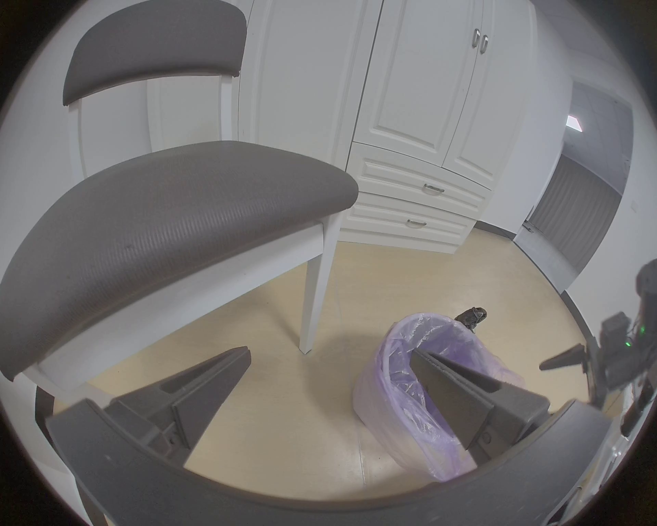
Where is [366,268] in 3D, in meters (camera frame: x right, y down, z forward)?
(0.169, 0.019, 0.753)

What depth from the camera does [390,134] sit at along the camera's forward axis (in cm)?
53.0

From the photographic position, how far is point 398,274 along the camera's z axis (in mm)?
756

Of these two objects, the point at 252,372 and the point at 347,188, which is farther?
the point at 252,372

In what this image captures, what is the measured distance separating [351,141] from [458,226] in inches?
28.54

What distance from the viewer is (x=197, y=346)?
0.391 m

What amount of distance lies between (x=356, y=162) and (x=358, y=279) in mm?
450

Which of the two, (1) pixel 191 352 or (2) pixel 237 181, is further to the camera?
(1) pixel 191 352

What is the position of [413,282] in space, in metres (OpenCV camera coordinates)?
(0.380, 0.080, 0.734)

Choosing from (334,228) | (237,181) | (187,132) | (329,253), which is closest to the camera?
(237,181)

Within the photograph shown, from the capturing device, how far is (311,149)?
22.12 inches

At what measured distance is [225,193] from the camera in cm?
10.0

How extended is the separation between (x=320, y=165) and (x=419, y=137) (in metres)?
0.614

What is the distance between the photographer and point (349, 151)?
0.572 metres

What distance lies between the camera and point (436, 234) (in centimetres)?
85.8

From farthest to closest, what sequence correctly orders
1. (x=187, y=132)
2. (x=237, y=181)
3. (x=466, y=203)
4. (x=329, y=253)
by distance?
1. (x=466, y=203)
2. (x=187, y=132)
3. (x=329, y=253)
4. (x=237, y=181)

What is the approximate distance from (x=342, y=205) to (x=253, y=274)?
3.86 inches

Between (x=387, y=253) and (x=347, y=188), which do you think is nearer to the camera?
(x=347, y=188)

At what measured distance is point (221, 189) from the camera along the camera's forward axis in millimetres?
103

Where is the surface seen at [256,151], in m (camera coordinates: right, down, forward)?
(-0.100, -0.158, 0.214)

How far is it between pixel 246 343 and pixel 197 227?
0.458 meters

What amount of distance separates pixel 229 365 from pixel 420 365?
95 mm

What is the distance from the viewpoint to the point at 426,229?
32.61 inches
